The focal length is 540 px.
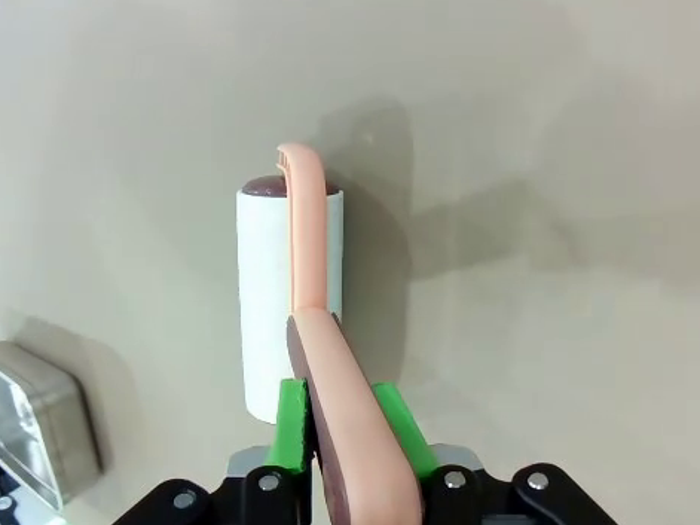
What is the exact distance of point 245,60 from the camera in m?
0.26

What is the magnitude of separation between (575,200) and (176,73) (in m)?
0.22

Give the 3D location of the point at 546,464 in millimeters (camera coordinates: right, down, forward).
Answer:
(43, 44, 107)

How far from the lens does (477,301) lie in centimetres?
22.0

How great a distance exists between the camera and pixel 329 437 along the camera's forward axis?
0.405 ft

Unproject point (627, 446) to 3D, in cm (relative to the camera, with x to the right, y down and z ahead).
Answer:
(11.7, 7.7, 19.6)

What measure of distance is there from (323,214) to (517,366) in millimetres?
106

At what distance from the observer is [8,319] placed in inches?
18.76

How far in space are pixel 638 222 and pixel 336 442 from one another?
13.7cm

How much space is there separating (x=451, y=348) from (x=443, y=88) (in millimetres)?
110

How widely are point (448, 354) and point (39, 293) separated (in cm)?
37.0

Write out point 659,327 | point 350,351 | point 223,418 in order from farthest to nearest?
point 223,418 > point 659,327 > point 350,351

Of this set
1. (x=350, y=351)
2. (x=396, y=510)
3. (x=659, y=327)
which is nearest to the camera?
(x=396, y=510)

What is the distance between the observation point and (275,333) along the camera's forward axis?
213 mm

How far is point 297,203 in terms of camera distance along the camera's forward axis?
0.18m

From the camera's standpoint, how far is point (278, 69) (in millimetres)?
247

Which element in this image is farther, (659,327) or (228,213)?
(228,213)

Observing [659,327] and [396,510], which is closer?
[396,510]

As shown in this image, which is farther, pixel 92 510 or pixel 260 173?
pixel 92 510

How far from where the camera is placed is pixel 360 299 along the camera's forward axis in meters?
0.25

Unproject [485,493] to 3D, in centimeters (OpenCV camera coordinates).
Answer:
(2.9, 4.9, 10.4)

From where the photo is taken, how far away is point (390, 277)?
0.24 meters

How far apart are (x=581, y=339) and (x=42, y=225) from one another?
403mm
